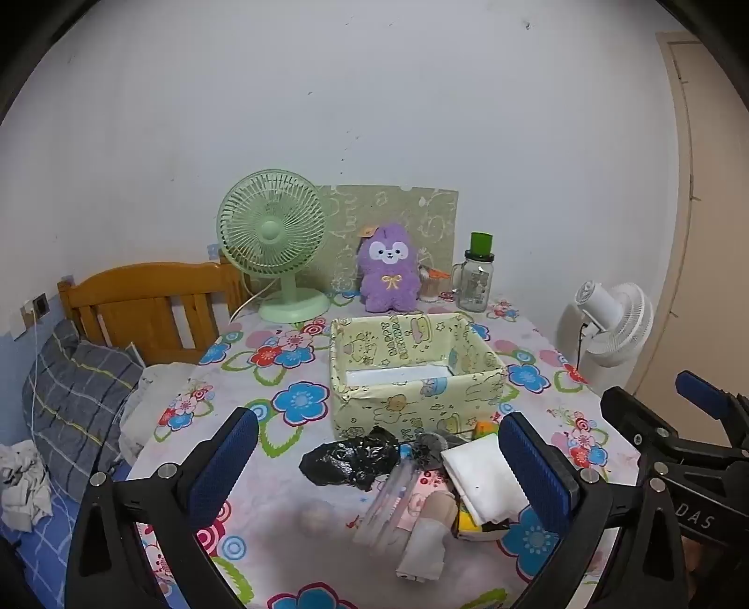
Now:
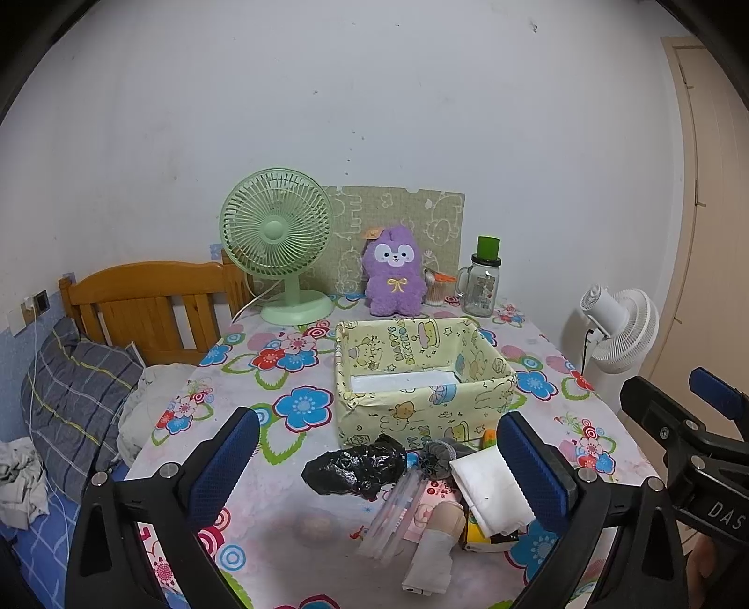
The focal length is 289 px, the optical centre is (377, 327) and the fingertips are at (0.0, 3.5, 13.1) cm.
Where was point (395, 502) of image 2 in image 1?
[389, 491]
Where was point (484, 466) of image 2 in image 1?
[475, 457]
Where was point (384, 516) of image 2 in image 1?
[378, 505]
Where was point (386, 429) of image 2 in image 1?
[380, 421]
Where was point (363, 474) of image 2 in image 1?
[357, 465]
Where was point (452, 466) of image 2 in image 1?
[444, 456]
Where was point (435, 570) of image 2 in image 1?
[428, 558]
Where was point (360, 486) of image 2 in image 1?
[355, 476]
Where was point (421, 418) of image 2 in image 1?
[413, 410]
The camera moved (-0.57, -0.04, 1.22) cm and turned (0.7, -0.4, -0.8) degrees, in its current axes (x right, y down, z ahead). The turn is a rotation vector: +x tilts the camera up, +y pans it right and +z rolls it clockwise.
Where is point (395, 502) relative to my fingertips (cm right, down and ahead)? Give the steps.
In image 1: (389, 491)
Lens distortion: too large to triangulate
Estimated depth ≈ 22.5 cm
Right of the camera ≈ 1.6 cm
Down from the camera ≈ 15.7 cm
From the fingertips = (right, down, depth) − fingertips = (1.6, 15.7, 22.5) − (0.0, 3.5, 13.1) = (1.6, 12.2, 9.4) cm
Would closing now pinch that exact spot? no
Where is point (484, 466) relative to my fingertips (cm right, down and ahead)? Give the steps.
In image 1: (475, 457)
Lens distortion: too large to triangulate
Estimated depth ≈ 23.6 cm
Right of the camera ≈ 10.1 cm
Down from the camera ≈ 13.1 cm
From the fingertips = (right, down, depth) − fingertips = (10.1, 13.1, 23.6) − (0.0, 3.5, 13.1) = (10.1, 9.6, 10.5) cm
Would closing now pinch that exact spot? no
